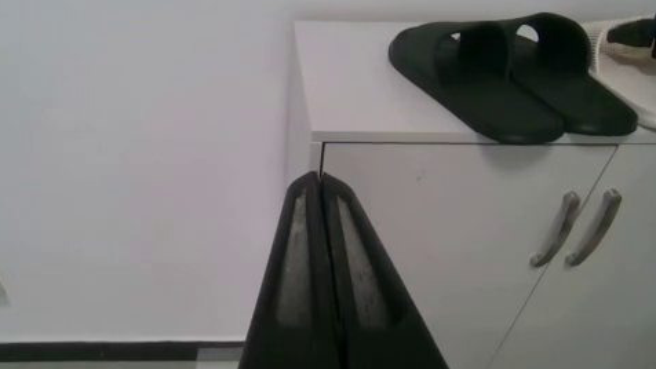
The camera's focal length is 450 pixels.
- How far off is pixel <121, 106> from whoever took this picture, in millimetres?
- Somewhere near 555 mm.
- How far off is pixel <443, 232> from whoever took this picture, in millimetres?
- Somewhere near 393 mm.
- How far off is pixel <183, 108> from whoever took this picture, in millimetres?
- Somewhere near 569 mm.
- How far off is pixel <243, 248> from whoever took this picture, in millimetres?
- Somewhere near 717 mm.
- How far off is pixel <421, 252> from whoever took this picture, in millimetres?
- Somewhere near 404 mm.
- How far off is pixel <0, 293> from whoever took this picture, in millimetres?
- Somewhere near 710 mm.
